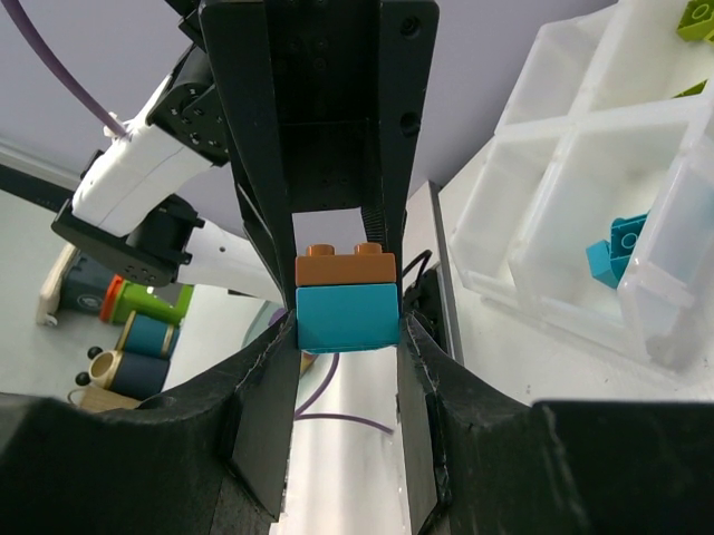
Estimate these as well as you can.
Between the surface at (446, 175) and the surface at (232, 136), what's the distance? Use cm. Roughly is fine.
Answer:
About 67 cm
Let me know the depth of the surface at (446, 175). Use cm. Roughly is fine.
Answer:
About 78 cm
Is the distance from the camera to the surface at (232, 136) smaller than the distance from the camera to the surface at (83, 289)?
Answer:
Yes
What depth does the camera see the surface at (263, 177) at? Use cm. Roughly is fine.
Answer:
About 15 cm
How far does the camera sit from the surface at (100, 383)? Use cm. Roughly is fine.
Answer:
About 213 cm
distance camera the surface at (444, 33)
Use cm. Roughly is fine.
Answer:
About 60 cm
